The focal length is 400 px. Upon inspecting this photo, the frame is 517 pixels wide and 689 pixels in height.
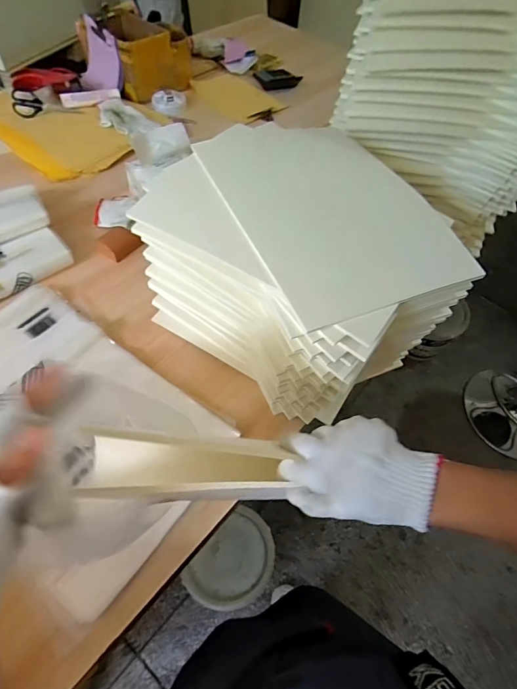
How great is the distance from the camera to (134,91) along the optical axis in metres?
1.068

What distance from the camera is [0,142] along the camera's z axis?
94.4cm

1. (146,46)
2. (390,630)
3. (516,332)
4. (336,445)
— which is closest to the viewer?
(336,445)

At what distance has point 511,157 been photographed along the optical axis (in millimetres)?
656

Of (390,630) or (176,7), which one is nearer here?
(390,630)

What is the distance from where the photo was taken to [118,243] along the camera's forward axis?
798 mm

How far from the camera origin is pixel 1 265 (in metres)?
0.717

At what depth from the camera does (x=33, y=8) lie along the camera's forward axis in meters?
1.732

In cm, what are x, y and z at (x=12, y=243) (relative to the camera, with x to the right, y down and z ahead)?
(-45.0, -18.5, 73.3)

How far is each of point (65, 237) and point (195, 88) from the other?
2.213 ft

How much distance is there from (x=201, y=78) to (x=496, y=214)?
922mm

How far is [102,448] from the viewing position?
0.441 m

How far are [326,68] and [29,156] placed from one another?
2.924ft

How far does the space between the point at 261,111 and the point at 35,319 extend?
0.837m

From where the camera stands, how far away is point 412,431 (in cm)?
145.1

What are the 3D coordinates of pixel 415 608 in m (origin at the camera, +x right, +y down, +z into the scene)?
(0.462, 0.777, 1.171)

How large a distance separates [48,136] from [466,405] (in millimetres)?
1683

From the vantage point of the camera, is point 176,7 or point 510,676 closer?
point 510,676

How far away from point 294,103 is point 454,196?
61.0 cm

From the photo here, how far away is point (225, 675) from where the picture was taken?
0.411 m

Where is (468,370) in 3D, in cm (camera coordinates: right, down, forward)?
(83.4, 10.5, 158.5)

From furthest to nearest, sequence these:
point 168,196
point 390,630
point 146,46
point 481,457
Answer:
1. point 481,457
2. point 390,630
3. point 146,46
4. point 168,196
